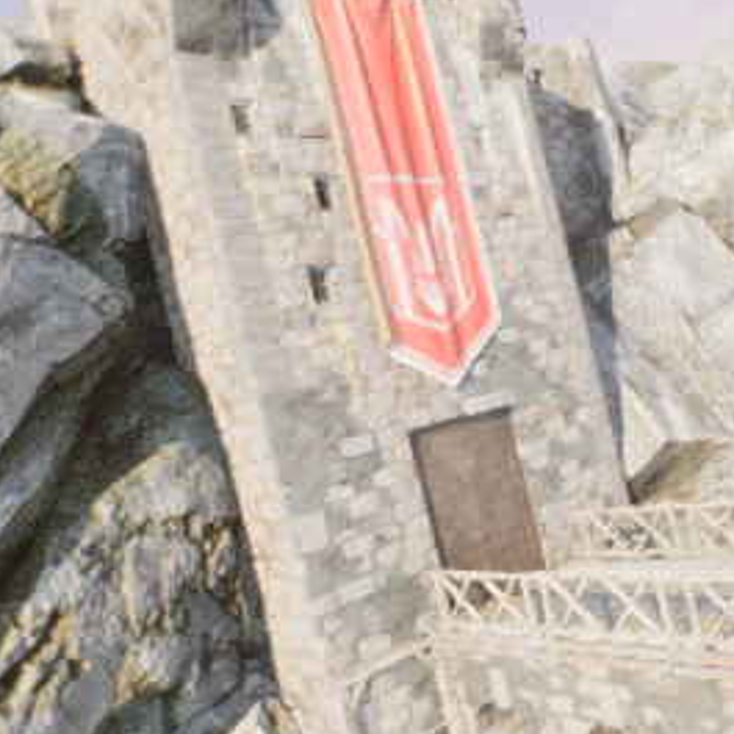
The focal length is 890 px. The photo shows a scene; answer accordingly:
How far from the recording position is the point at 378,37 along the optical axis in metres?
19.4

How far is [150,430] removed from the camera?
696 inches

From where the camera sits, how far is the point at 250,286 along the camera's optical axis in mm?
17005

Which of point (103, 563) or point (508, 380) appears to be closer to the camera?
point (103, 563)

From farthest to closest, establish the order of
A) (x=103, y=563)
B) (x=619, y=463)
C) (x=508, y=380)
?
(x=619, y=463) > (x=508, y=380) > (x=103, y=563)

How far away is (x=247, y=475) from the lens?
57.8 feet

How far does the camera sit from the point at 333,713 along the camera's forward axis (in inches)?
652

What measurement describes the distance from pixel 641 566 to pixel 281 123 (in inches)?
456

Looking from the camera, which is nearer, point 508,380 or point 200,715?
point 200,715

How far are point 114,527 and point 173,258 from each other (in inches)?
218

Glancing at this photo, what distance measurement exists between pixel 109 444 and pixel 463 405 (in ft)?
23.0

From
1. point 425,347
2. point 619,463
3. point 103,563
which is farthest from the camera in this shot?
point 619,463

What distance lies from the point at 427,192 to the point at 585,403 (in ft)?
21.1

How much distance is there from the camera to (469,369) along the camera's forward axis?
19.5 m

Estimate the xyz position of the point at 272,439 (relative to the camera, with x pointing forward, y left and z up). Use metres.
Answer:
(16.74, 1.59, -1.31)

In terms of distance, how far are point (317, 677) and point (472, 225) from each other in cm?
1011

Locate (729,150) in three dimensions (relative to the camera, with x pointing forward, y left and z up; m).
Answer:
(27.09, -11.76, 7.01)

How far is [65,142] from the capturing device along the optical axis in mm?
17903

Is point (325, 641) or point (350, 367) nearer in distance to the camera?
point (325, 641)

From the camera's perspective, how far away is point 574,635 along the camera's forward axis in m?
14.7

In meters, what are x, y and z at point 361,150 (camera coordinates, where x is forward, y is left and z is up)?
(18.67, 0.00, 4.47)

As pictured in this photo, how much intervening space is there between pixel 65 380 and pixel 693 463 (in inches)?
600

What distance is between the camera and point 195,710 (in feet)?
53.8
